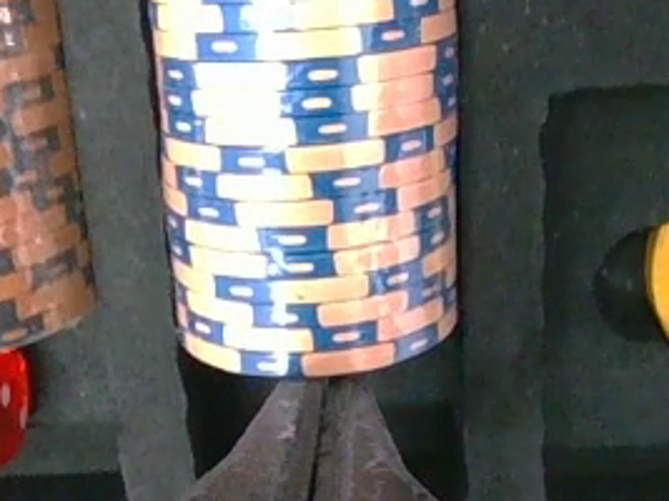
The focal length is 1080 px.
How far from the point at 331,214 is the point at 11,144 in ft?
0.138

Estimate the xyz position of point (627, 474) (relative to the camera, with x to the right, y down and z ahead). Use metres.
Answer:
(0.048, 0.037, 0.174)

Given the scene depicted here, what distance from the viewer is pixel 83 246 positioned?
0.495ft

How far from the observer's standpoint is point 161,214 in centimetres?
15.0

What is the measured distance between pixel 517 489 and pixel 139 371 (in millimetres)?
60

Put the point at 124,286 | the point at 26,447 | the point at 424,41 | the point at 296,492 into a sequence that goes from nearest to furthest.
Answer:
the point at 296,492, the point at 424,41, the point at 124,286, the point at 26,447

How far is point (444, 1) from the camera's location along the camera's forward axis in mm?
133

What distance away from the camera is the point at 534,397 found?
0.159 m

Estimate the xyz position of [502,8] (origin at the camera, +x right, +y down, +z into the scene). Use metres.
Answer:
(0.022, -0.032, 0.142)

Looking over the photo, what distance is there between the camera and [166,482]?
164mm

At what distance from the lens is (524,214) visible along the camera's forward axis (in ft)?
0.494

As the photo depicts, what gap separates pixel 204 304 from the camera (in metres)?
0.138

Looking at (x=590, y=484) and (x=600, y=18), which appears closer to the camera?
(x=600, y=18)

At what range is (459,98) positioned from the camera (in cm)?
14.6

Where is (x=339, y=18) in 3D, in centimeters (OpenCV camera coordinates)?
(0.1, -2.6, 12.4)

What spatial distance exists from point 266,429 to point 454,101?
0.166 ft

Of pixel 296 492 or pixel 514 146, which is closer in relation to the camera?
pixel 296 492

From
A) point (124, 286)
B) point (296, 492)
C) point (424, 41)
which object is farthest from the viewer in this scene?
point (124, 286)

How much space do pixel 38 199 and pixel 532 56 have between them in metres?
0.068

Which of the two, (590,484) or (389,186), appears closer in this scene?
(389,186)

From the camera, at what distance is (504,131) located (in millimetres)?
147

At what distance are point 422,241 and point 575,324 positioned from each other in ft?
0.141
